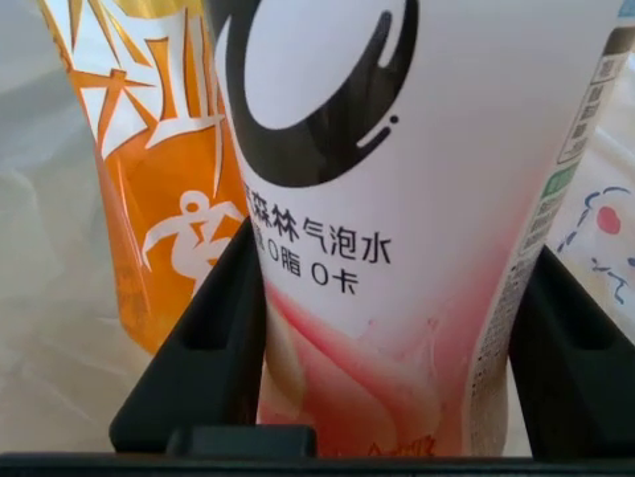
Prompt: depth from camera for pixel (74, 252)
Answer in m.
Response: It's roughly 0.179 meters from the lens.

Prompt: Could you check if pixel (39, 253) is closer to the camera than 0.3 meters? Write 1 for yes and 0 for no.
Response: 1

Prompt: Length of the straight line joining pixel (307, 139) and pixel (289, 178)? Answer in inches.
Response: 0.3 inches or so.

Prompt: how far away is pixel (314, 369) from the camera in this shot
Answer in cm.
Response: Pixel (314, 369) sits about 8.0 centimeters away.

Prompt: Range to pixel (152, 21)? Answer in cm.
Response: It's 10.5 centimeters away.

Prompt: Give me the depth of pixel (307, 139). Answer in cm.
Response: I'd say 5.6 centimeters.

